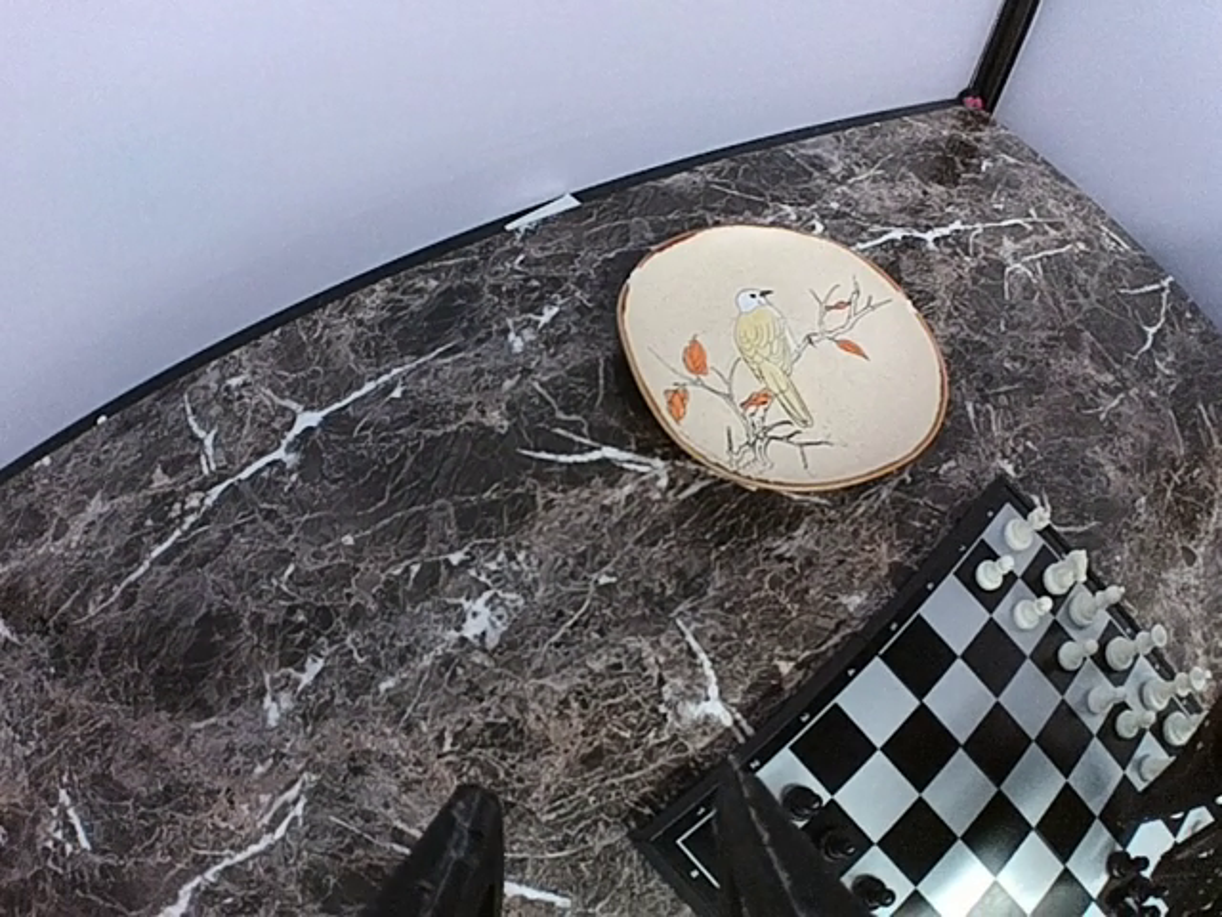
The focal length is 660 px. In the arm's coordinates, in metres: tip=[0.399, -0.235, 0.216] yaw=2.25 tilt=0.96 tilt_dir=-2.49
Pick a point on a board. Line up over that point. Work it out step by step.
Board: at (944, 736)
Spot straight below the gripper: (592, 816)
Offset right in the picture ≈ 0.167 m
Offset up in the picture ≈ 0.022 m
Picture right, in the arm's axes = (cos(yaw), sin(yaw)) = (cos(2.25), sin(2.25)) = (-0.628, 0.778)
Picture up, in the arm's axes = (-sin(yaw), cos(yaw)) = (-0.778, -0.628)
Move = offset right × picture right + offset up × picture up = 0.167 × (-0.628, 0.778) + 0.022 × (-0.778, -0.628) = (-0.122, 0.116) m
Target = tip + move = (0.399, -0.235) + (-0.122, 0.116) = (0.277, -0.119) m
Distance to move = √((-0.122)² + 0.116²) = 0.168 m
Already lined up (within 0.02 m)? 0.168 ≥ 0.02, so no
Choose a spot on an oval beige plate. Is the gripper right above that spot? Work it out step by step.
Oval beige plate: at (783, 358)
Spot straight below the gripper: (592, 816)
Offset right in the picture ≈ 0.115 m
Offset up in the picture ≈ 0.244 m
Picture right, in the arm's axes = (cos(yaw), sin(yaw)) = (cos(2.25), sin(2.25)) = (-0.628, 0.778)
Picture up, in the arm's axes = (-sin(yaw), cos(yaw)) = (-0.778, -0.628)
Move = offset right × picture right + offset up × picture up = 0.115 × (-0.628, 0.778) + 0.244 × (-0.778, -0.628) = (-0.262, -0.064) m
Target = tip + move = (0.399, -0.235) + (-0.262, -0.064) = (0.137, -0.299) m
Distance to move = √((-0.262)² + (-0.064)²) = 0.270 m
Lined up (within 0.02 m)? 0.270 ≥ 0.02, so no
